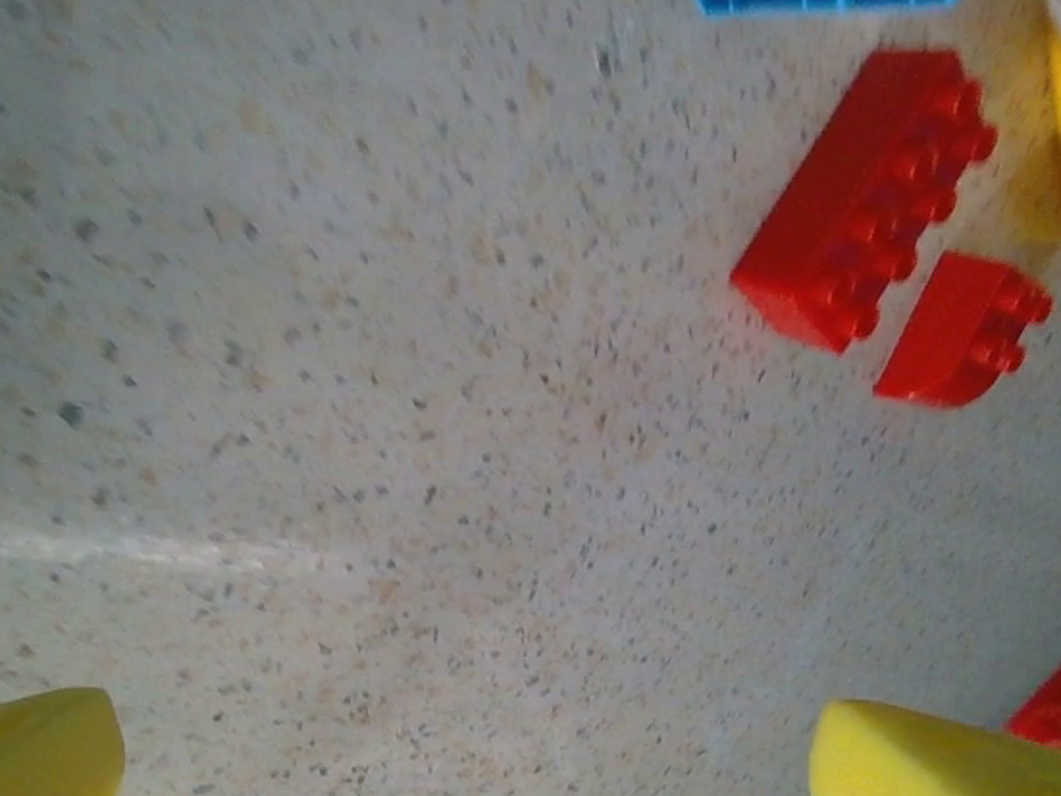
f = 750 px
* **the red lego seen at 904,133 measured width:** 3.2 centimeters
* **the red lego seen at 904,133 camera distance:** 16.4 centimeters
